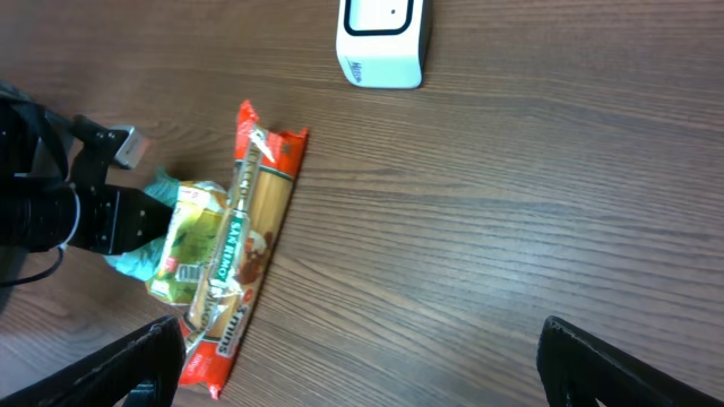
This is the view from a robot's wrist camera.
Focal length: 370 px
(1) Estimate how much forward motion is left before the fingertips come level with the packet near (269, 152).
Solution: 12.2 in
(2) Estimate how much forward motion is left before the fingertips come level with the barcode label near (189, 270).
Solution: 9.7 in
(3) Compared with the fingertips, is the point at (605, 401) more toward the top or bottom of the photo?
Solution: bottom
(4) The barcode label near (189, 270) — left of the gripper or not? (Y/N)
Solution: Y
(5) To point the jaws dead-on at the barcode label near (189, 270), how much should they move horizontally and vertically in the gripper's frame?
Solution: left by 7.1 in and down by 6.1 in
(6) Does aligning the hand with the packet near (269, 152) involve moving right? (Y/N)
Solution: N
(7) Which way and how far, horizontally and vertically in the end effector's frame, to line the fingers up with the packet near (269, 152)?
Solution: left by 3.9 in and down by 1.7 in
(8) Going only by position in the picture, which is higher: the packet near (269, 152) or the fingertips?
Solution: the packet near (269, 152)
